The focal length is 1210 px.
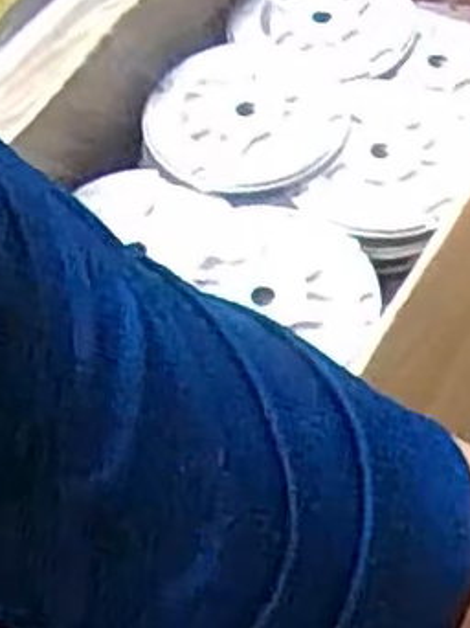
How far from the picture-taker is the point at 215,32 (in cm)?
87.4

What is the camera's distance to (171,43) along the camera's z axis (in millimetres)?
868

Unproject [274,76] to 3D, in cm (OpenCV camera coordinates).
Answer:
(2.8, -16.7, 84.5)

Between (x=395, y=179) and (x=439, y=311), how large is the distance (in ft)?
0.37

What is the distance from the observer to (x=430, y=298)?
2.403 feet

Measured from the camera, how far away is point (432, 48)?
34.72 inches

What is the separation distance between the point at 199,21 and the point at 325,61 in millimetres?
99

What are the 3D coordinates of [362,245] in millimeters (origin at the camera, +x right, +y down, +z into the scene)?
(82, -44, 776)

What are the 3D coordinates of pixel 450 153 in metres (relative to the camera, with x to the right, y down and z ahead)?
(0.147, -0.110, 0.817)

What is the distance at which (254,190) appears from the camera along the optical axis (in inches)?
31.25

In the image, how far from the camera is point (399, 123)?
2.702 feet

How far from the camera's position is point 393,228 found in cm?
78.1

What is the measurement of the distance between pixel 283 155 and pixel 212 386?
1.758 feet

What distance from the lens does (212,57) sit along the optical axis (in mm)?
849

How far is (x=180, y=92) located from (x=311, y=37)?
0.387 feet

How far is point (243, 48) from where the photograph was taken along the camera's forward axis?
2.831 ft
